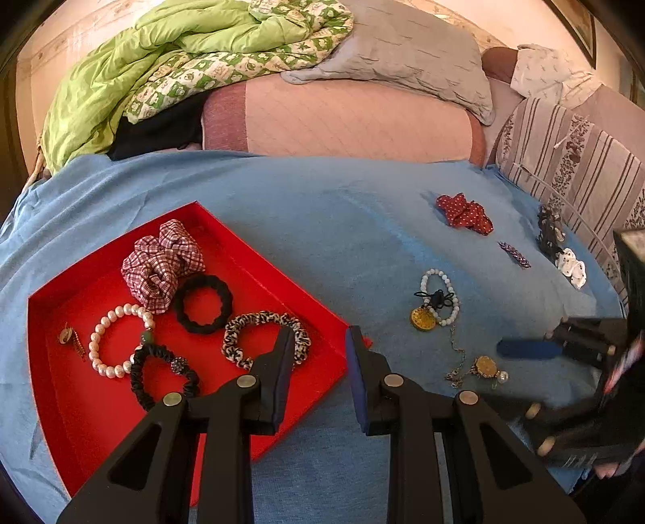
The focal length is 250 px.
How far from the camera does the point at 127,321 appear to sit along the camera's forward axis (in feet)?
0.54

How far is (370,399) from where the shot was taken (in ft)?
0.23

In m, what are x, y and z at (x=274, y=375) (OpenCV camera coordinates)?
(-0.016, 0.038, 0.081)

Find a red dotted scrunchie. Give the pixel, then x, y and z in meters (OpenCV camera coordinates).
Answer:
(464, 213), at (0.217, -0.086, 0.325)

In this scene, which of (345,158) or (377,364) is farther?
(345,158)

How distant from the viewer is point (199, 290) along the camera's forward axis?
0.659ft

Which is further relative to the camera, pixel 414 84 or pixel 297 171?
pixel 414 84

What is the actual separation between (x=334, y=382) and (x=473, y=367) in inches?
5.22

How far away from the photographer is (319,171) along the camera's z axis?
0.42 metres

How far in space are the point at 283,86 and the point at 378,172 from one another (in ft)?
0.92

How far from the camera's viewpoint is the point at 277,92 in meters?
0.42

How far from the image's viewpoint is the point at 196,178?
1.156 feet

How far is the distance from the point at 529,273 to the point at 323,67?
0.56 metres

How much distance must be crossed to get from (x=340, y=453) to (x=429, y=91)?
0.76 metres

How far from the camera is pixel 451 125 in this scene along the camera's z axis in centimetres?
54.2

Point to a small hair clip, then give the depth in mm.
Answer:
[514,253], 306 mm

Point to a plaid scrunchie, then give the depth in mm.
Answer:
[161,262], 175 mm

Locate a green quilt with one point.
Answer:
(161, 61)

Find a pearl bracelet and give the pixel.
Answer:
(94,346)

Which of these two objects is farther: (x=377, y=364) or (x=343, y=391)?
(x=343, y=391)

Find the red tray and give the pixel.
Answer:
[92,411]

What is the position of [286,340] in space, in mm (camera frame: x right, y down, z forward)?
(-16, 32, 106)

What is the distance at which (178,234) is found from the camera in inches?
8.11
